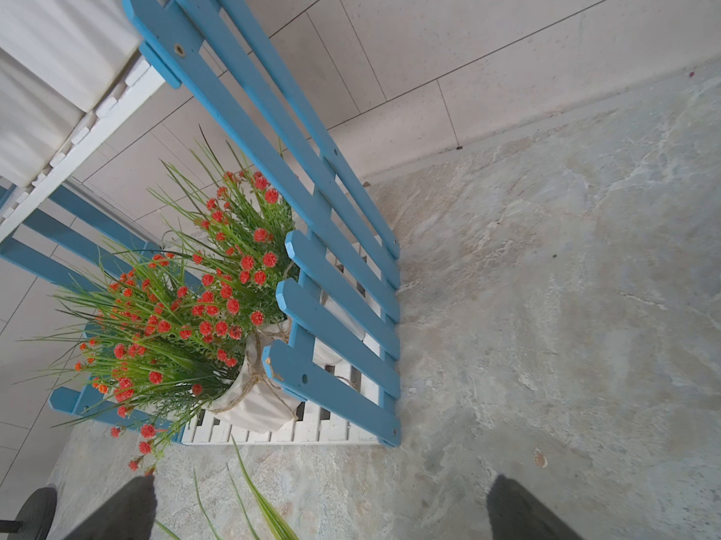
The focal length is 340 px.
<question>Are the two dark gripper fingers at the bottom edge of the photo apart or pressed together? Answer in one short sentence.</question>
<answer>The gripper fingers are apart.</answer>
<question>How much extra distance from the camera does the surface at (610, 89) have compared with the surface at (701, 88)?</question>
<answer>approximately 5.6 centimeters</answer>
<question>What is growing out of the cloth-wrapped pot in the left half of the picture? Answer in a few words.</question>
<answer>Red flowers with green grassy leaves</answer>
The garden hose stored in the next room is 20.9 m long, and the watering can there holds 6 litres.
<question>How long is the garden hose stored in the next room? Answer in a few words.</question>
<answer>20.9 m long</answer>
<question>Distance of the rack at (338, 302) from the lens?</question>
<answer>approximately 26.7 centimeters</answer>
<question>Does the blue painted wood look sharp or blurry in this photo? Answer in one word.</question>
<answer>Sharp</answer>
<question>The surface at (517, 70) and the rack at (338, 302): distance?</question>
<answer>approximately 30.3 centimeters</answer>
